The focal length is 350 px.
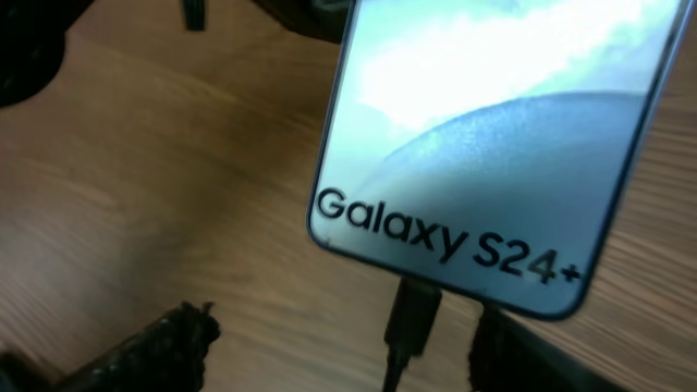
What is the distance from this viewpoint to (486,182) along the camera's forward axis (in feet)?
0.292

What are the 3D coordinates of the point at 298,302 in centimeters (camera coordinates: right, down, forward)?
(-4.2, 9.9, 32.3)

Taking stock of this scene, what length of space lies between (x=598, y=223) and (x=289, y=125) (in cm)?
30.9

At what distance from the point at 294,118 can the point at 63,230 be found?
30.7 cm

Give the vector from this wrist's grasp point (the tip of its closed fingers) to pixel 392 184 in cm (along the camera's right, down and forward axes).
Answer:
(1.3, -3.7, 0.0)

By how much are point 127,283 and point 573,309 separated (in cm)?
41.2

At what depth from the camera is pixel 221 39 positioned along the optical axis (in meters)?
0.400

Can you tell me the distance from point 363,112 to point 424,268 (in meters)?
0.045

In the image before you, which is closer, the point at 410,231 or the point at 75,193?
the point at 410,231

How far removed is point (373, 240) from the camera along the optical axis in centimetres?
9.9

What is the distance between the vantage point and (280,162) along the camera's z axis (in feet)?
1.158

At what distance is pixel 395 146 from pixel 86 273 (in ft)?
1.425

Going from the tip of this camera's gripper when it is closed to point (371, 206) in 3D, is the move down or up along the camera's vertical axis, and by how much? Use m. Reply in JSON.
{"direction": "up", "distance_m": 0.032}

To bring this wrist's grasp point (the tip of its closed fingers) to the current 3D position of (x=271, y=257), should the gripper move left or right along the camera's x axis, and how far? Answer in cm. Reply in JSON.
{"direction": "left", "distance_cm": 7.0}

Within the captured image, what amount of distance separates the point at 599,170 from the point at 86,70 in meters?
0.555

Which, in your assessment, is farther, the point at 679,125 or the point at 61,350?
the point at 61,350

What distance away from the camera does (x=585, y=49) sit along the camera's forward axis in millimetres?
81

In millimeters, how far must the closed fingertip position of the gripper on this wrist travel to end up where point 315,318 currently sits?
236

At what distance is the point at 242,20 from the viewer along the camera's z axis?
0.397 meters

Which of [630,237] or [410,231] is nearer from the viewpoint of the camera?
[410,231]

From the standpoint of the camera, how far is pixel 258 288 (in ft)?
1.101

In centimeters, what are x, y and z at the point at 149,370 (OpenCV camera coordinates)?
(-3.7, 3.4, 6.7)

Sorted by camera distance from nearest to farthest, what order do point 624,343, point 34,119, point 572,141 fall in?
point 572,141, point 624,343, point 34,119

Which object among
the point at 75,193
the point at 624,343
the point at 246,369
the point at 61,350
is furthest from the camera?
the point at 75,193

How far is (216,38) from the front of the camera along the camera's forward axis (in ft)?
1.318

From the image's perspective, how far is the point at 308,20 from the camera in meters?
0.122

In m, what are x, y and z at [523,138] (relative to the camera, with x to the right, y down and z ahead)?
(0.043, -0.014, 0.086)
